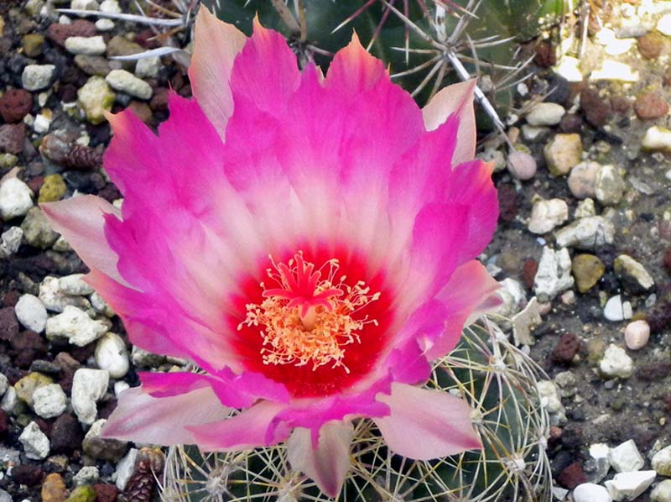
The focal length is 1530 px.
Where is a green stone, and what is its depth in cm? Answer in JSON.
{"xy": [96, 99], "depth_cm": 34.4}
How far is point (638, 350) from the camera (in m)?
0.311
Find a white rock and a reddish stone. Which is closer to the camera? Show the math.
White rock: pixel (586, 233), depth ≈ 32.1 cm
Reddish stone: pixel (70, 31), depth ≈ 35.3 cm
Comparison: 32.1 < 35.3
Closer to the camera: white rock
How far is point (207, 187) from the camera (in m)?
0.242
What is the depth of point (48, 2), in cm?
36.0
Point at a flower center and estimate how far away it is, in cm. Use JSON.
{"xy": [309, 314], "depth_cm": 24.7}
